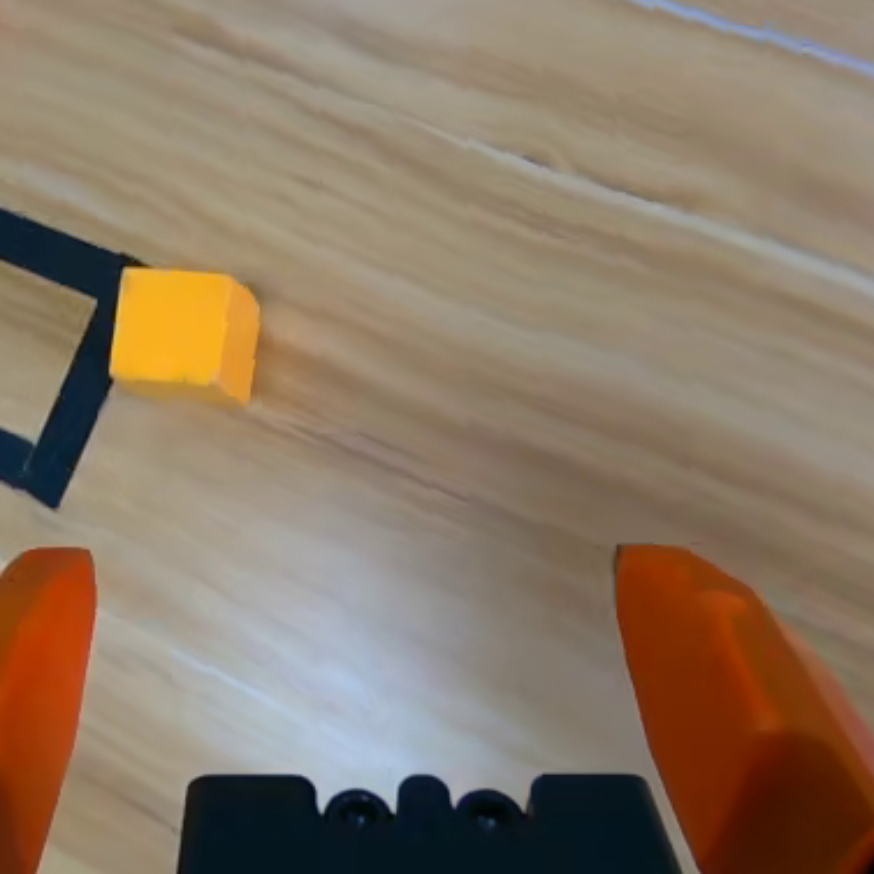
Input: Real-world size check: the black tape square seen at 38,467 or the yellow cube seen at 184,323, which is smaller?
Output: yellow cube
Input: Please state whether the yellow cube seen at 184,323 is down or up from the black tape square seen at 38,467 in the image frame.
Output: up
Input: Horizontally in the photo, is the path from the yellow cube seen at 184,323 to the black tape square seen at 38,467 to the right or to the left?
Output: left
